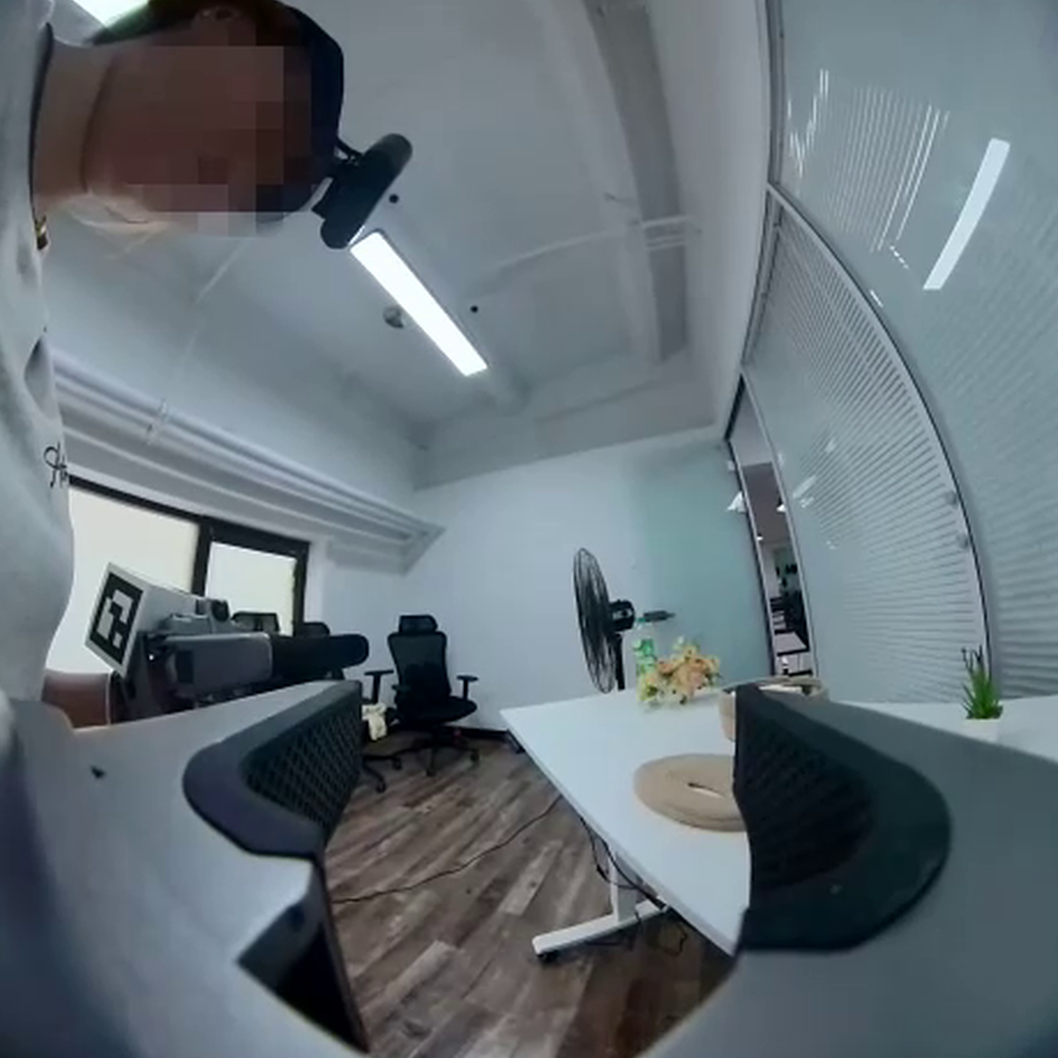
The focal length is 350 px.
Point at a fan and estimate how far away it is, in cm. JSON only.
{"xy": [605, 621], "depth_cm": 173.9}
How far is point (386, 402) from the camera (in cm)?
324.7
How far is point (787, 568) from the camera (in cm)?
212.9
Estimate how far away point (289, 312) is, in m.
2.09
